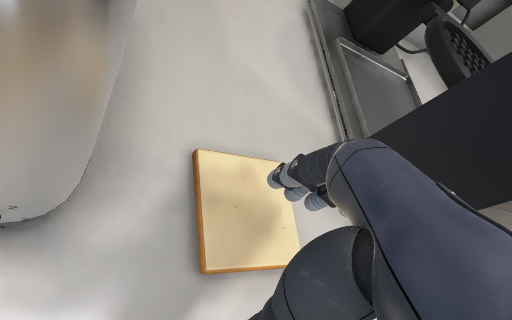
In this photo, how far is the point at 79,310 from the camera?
184mm

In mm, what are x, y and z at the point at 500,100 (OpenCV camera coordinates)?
(219, -53, 276)

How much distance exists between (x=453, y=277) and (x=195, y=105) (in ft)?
0.887

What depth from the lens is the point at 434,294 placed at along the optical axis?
0.221 feet

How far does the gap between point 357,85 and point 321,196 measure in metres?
0.333

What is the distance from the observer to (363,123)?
1.412 feet

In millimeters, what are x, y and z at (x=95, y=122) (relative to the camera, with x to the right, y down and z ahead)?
(-73, -17, 141)

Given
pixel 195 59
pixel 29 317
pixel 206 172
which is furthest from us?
pixel 195 59

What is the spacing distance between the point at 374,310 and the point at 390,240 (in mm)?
24

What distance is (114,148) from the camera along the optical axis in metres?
0.239

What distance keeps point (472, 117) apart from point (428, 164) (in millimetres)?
59

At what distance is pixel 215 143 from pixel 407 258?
0.237 metres

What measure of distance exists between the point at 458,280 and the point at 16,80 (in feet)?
0.399

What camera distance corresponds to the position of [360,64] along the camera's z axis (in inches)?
20.99

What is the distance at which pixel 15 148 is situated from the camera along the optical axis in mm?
112

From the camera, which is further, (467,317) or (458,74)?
(458,74)

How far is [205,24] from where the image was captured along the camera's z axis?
368 mm

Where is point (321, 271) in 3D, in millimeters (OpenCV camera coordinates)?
(20, 34, 95)

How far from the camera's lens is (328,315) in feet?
0.312

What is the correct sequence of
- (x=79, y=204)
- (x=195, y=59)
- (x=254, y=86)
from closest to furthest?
1. (x=79, y=204)
2. (x=195, y=59)
3. (x=254, y=86)

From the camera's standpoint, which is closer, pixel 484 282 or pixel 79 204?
pixel 484 282

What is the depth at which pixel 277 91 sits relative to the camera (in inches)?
15.35

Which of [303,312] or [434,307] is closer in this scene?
[434,307]
